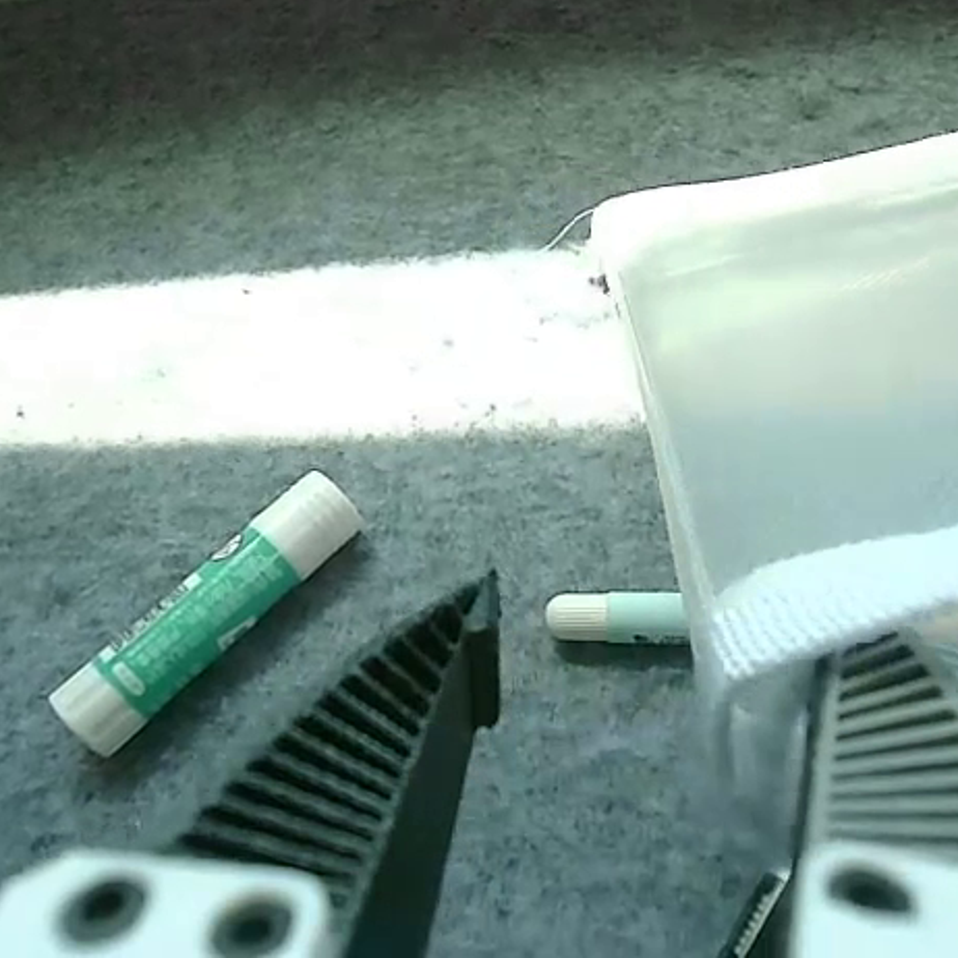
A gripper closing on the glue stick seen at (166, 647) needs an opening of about 18 mm.
